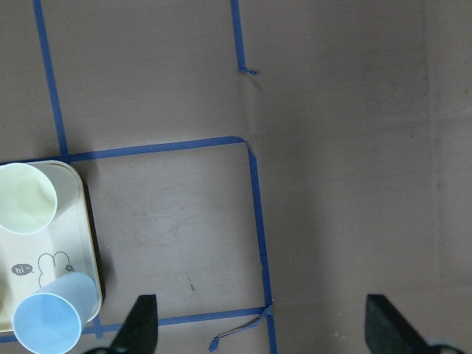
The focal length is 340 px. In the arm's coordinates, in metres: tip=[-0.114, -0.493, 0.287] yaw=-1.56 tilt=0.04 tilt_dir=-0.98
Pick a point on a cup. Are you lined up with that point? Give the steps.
Cup: at (49, 320)
Spot straight below the gripper: (242, 201)
Error right in the picture ≈ -0.246 m
Error up in the picture ≈ -0.140 m
Picture right, in the arm's axes = (cos(yaw), sin(yaw)) = (cos(-1.56), sin(-1.56)) = (0.011, -1.000)
Picture up, in the arm's axes = (-sin(yaw), cos(yaw)) = (1.000, 0.011)
Move = error right * picture right + error up * picture up = -0.246 * (0.011, -1.000) + (-0.140) * (1.000, 0.011) = (-0.143, 0.244) m
Target = tip + move = (-0.114, -0.493) + (-0.143, 0.244) = (-0.257, -0.249) m
Distance to move = sqrt((-0.143)^2 + 0.244^2) = 0.283 m
Lined up (within 0.02 m)? 0.283 >= 0.02, so no
